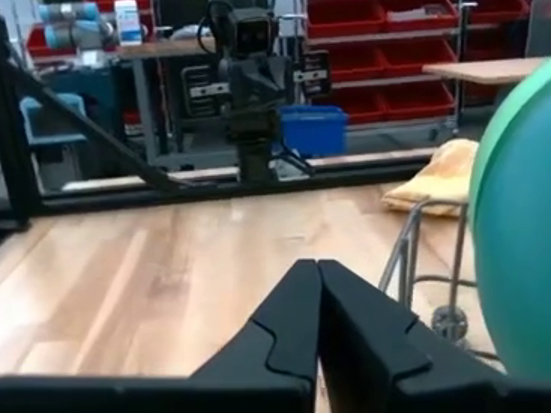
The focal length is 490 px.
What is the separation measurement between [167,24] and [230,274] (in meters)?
3.469

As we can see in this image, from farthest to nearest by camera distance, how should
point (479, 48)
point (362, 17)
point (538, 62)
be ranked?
point (479, 48) > point (362, 17) > point (538, 62)

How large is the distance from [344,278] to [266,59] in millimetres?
527

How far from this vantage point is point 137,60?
2722 millimetres

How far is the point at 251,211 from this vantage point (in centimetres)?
71.2

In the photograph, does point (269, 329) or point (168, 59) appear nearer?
point (269, 329)

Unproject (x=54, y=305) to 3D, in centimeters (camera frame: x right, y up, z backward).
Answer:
(-22.6, -10.1, -49.5)

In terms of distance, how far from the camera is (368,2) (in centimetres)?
363.9

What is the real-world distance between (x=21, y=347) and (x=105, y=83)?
2434mm

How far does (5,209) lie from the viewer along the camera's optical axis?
0.750m

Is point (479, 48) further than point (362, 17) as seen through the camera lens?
Yes

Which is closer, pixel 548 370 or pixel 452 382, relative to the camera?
pixel 452 382

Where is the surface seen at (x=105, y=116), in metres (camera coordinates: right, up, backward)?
(-0.940, 0.499, -2.650)

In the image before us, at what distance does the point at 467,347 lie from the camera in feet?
1.252

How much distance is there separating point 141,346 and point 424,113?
380.1 centimetres

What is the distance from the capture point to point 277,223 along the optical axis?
25.99 inches

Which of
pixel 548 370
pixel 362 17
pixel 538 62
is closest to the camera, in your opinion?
pixel 548 370

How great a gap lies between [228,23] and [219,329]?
1.252 ft

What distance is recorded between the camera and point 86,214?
0.755m

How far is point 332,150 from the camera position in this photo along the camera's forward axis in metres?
2.772

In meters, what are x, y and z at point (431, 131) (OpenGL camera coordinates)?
(1.287, 0.621, -3.986)

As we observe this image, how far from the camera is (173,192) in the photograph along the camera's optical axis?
761mm

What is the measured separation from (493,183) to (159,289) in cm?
39.4
